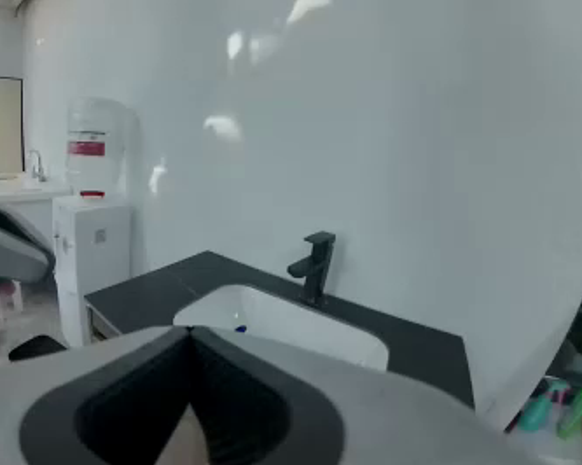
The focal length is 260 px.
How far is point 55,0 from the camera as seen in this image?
1.020 m

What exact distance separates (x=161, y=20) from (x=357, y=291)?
3.938ft

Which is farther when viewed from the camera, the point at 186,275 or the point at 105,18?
the point at 105,18

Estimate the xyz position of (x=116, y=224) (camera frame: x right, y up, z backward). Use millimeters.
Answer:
(-739, 17, -967)

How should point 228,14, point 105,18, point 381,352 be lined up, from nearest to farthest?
point 381,352 → point 228,14 → point 105,18

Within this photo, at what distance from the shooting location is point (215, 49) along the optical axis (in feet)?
2.394

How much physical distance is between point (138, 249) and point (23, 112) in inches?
90.02

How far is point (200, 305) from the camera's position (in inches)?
24.30

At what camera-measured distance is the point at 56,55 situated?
1.102m

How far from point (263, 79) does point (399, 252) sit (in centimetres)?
59.9

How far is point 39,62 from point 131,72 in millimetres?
1564

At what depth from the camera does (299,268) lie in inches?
24.39

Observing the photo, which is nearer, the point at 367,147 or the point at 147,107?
the point at 367,147

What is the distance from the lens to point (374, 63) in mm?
605

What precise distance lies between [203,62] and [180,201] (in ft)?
1.711

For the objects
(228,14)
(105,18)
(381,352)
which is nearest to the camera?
(381,352)

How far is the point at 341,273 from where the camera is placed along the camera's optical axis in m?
0.761

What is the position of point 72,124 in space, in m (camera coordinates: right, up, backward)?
(-0.850, 0.428, -0.750)

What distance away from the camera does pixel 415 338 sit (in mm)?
640

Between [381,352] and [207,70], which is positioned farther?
[207,70]

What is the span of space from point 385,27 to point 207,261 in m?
0.833

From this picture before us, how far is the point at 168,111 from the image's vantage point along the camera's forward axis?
2.795 ft

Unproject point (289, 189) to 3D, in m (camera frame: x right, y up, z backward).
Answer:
(-0.002, 0.120, -0.761)
